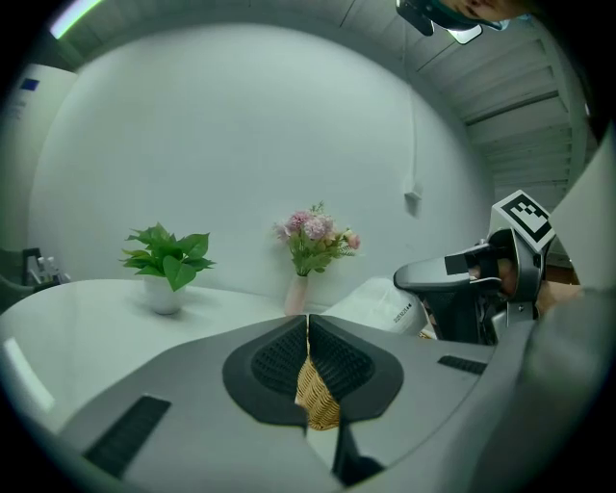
what is distance of the pack at pixel x=377, y=305 to the camera
1: 0.101m
2: 0.147m
2: 0.147m
Given 0.2m, is the spot at x=415, y=309 nearer the camera than that?
1: Yes
2: No
1: Yes
need distance the pack at pixel x=377, y=305 to the spot at x=199, y=336
1: 0.336m
2: 0.185m
1: 0.336m
So how far away from us is the spot at x=199, y=336 in this picture?
1: 0.390m
2: 0.231m
2: 0.231m
Need the closer of the spot at x=324, y=122 and the spot at x=429, y=177 to the camera.
1: the spot at x=324, y=122
2: the spot at x=429, y=177
1: the spot at x=324, y=122
The spot at x=308, y=272 — depth?
1: 0.435m
2: 0.909m
1: 0.435m
Give the depth of the spot at x=188, y=320 relative to the camera.
1: 0.774m
2: 0.537m
3: 0.372m
4: 0.258m
4: 0.258m
